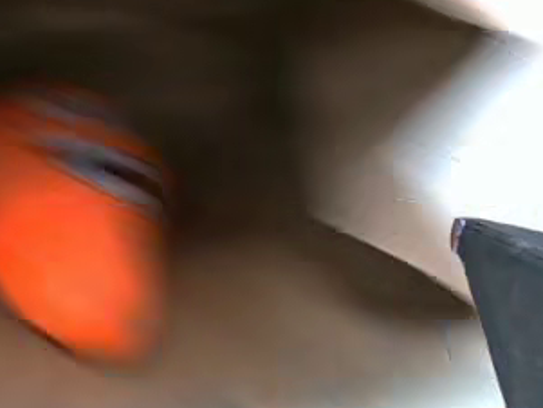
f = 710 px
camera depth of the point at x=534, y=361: 0.089 meters.
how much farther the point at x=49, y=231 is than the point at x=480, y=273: 0.073 meters.
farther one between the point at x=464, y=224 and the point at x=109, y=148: The point at x=109, y=148.
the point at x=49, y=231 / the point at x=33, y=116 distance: 0.041 meters.
